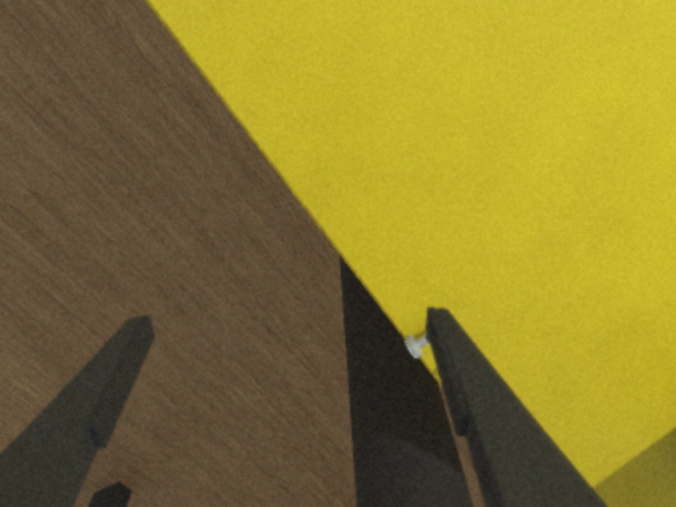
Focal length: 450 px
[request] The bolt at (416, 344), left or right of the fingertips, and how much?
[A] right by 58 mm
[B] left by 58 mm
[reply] [A] right by 58 mm
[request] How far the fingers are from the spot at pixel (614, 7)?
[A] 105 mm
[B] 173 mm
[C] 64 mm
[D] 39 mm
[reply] [B] 173 mm
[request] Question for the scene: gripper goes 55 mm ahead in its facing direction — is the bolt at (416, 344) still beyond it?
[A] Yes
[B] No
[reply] [A] Yes
